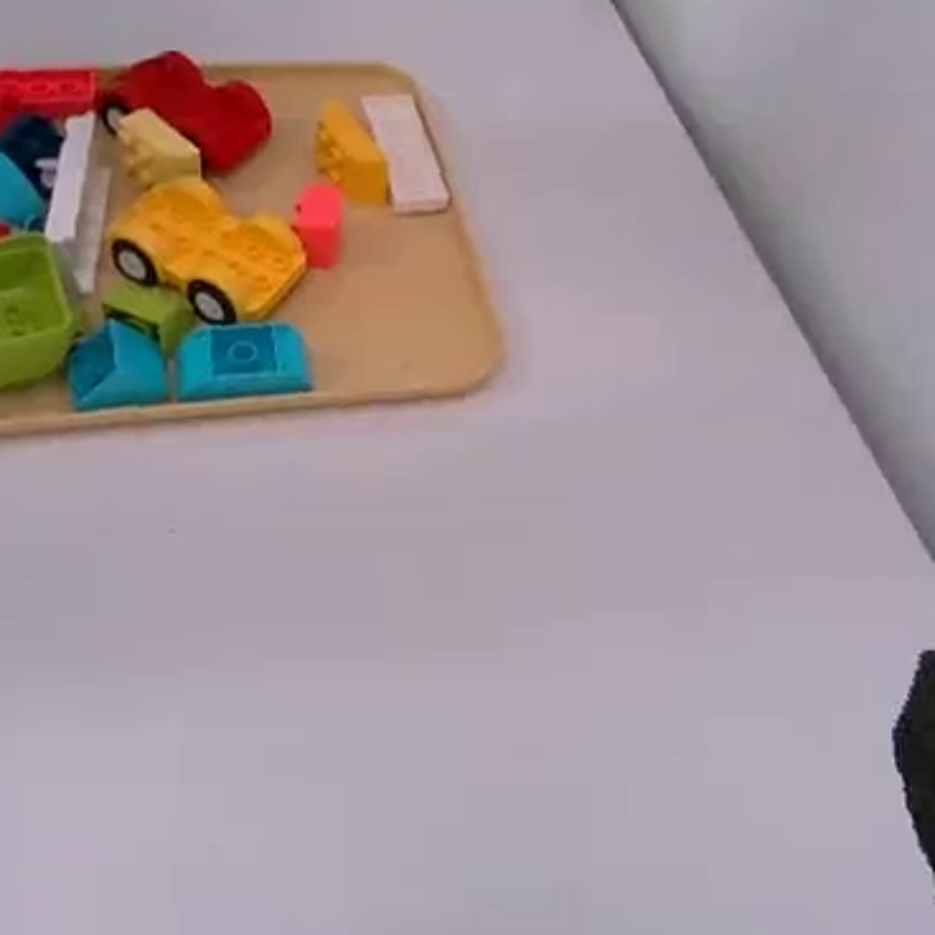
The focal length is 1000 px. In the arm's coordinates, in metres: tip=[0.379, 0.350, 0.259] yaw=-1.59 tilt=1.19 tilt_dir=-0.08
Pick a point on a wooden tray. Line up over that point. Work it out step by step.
Wooden tray: at (397, 344)
Going straight down, the gripper lands: below the image
Gap right in the image ≈ 0.021 m
Gap up in the image ≈ 0.308 m
Image right, in the arm's axes = (cos(yaw), sin(yaw)) = (cos(-1.59), sin(-1.59)) = (-0.019, -1.000)
Image up, in the arm's axes = (-sin(yaw), cos(yaw)) = (1.000, -0.019)
Move = gap right * image right + gap up * image up = 0.021 * (-0.019, -1.000) + 0.308 * (1.000, -0.019) = (0.308, -0.027) m
Target = tip + move = (0.379, 0.350) + (0.308, -0.027) = (0.687, 0.323) m
Length of the move = sqrt(0.308^2 + (-0.027)^2) = 0.309 m
Already lined up (within 0.02 m)? 0.309 >= 0.02, so no
